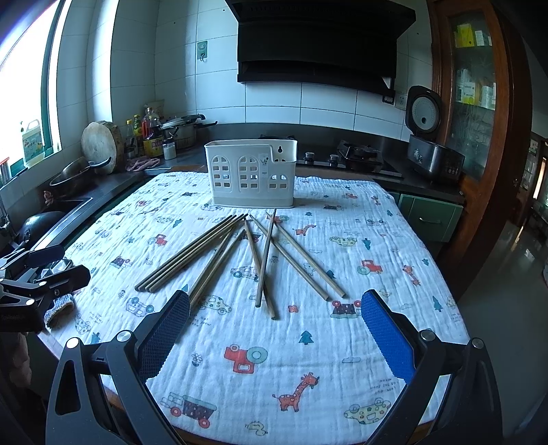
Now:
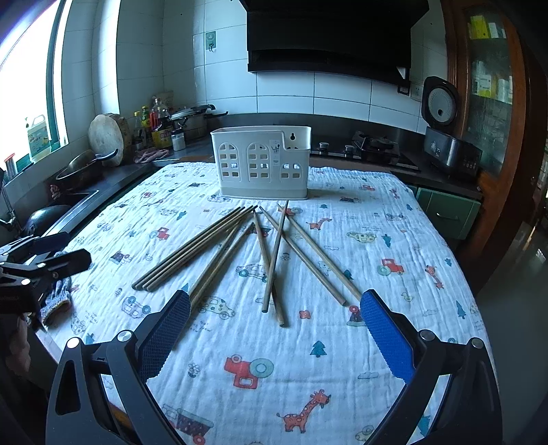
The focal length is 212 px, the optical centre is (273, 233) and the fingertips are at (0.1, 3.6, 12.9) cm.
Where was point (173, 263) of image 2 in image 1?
[172, 267]
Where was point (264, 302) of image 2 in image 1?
[257, 299]
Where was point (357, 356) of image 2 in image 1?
[340, 343]
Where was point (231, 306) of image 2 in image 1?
[227, 303]
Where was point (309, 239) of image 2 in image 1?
[295, 244]
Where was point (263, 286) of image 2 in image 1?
[256, 285]
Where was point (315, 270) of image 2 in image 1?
[301, 270]
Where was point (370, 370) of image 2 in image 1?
[353, 355]
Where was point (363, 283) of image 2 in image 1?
[345, 281]
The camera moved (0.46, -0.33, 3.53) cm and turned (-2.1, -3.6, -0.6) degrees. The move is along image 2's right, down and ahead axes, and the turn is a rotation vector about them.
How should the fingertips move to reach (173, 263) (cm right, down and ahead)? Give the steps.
Match in image 1: (172, 267)
Lens distortion: too large to triangulate
Estimated depth ~ 27.4 cm
Right of the camera ~ -14.2 cm
Down from the camera ~ 4.3 cm
From the fingertips = (right, down, depth) - fingertips = (-14.2, 4.3, 27.4) - (0.1, 3.6, 12.9) = (-14.3, 0.7, 14.5) cm
Between the fingers? no
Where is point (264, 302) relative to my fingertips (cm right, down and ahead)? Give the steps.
Match in image 1: (257, 299)
Lens distortion: small
Corrected for the turn = (257, 299) rotated by (2.1, 3.6, 0.6) degrees = (270, 290)
Shift in y = 290 - 302 = -12 px
Pixels from centre = 290 - 233 = 57 px
Depth = (focal length * move down - pixels from centre * move ahead) / shift = (212 * (-0.33) - 57 * 3.53) / (-12) = (-69.96 - 201.21) / (-12) = -271.17 / (-12) = 22.6 cm
Right of the camera ~ -1.0 cm
Down from the camera ~ 7.7 cm
From the fingertips = (right, down, depth) - fingertips = (-1.0, 7.7, 22.6) - (0.1, 3.6, 12.9) = (-1.1, 4.1, 9.7) cm
Between the fingers? no
